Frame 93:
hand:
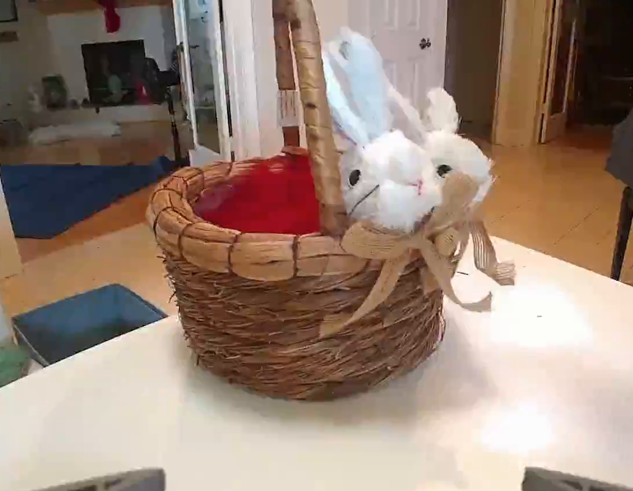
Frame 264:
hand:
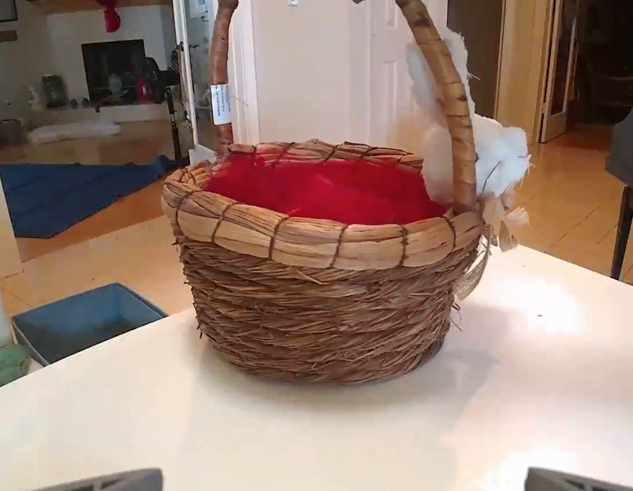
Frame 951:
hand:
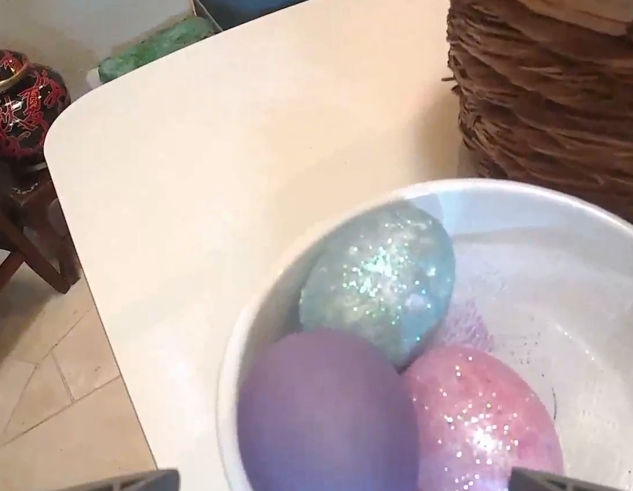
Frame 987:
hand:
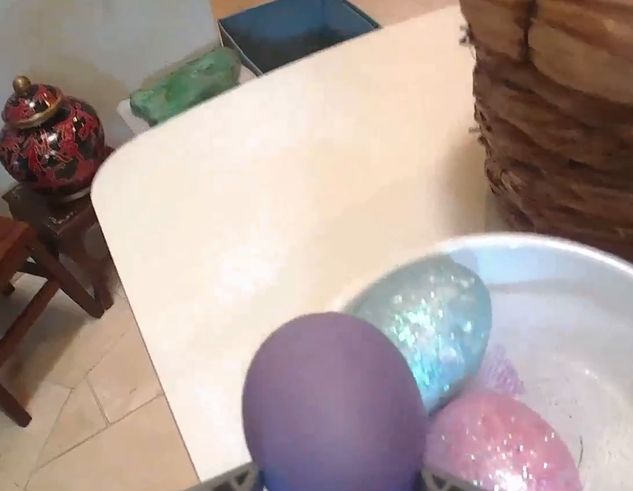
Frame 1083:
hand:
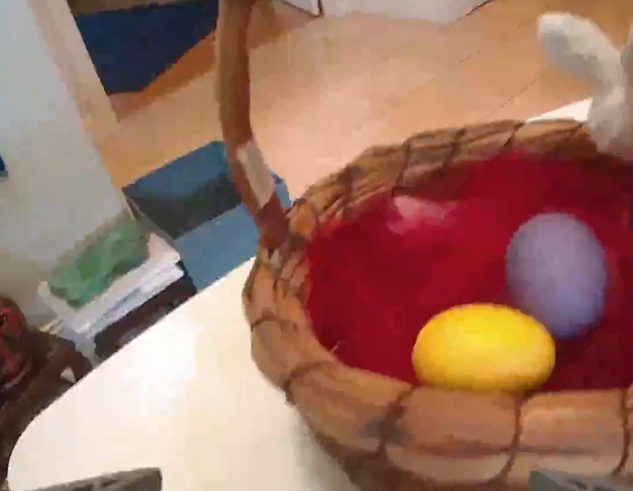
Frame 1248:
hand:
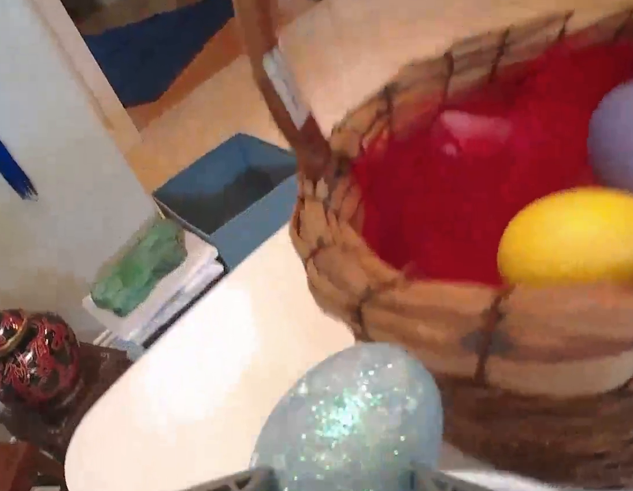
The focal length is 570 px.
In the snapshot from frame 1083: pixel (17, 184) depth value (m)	1.3
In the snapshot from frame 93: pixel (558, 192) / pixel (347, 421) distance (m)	3.8
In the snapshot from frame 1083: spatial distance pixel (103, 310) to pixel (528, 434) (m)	1.2
